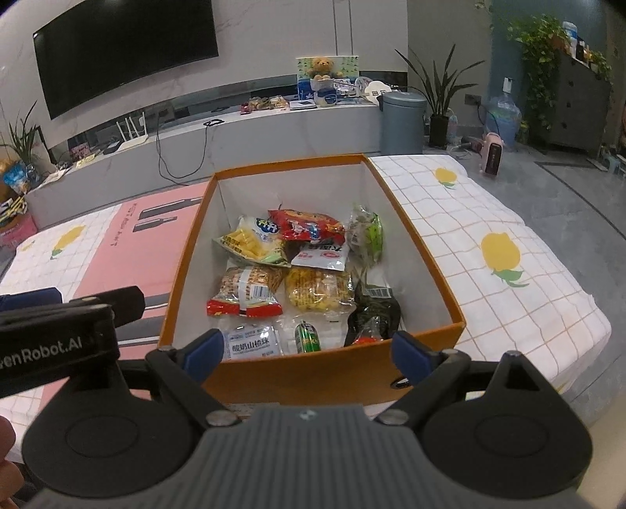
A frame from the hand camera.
**Can you estimate how far the spot at <291, 174> is from the spot at <499, 121> in m? A rough figure will do. Leave out the unit.**
2.1

**Estimate the true distance between the spot at <148, 180> and the spot at <111, 340>. Use m. A rough figure will do. Leave out the unit.**
1.7

**The spot at <291, 174> and the spot at <148, 180>: which one is nearer to the camera?**
spot at <291, 174>

